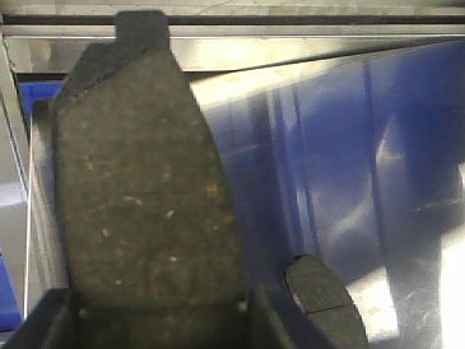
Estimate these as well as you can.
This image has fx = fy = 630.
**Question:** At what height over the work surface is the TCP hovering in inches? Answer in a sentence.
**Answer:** I'd estimate 9.0 inches.

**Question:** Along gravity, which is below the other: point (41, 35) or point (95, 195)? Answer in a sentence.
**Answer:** It's point (41, 35).

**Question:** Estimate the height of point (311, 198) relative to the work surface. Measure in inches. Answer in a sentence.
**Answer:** Its height is 0.0 inches.

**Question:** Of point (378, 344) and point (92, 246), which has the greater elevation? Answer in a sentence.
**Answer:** Point (92, 246) is higher.

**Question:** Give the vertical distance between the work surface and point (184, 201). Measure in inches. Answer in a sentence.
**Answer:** It's 10.0 inches up.

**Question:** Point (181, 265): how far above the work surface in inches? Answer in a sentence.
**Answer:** It's 9.7 inches up.

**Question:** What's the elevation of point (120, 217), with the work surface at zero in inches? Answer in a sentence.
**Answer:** It's 10.0 inches up.

